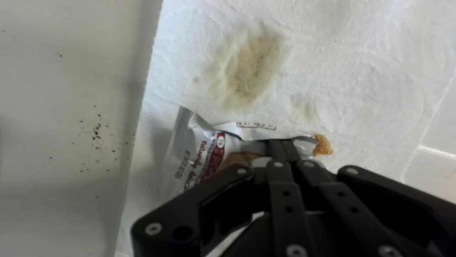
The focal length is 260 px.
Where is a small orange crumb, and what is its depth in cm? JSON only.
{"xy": [322, 145], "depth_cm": 16.9}
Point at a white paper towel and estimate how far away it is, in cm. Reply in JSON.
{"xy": [356, 106], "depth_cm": 16.7}
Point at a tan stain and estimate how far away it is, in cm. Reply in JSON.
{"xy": [253, 68], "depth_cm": 15.5}
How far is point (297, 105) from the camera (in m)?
0.161
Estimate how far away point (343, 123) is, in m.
0.169
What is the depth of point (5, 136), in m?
0.156
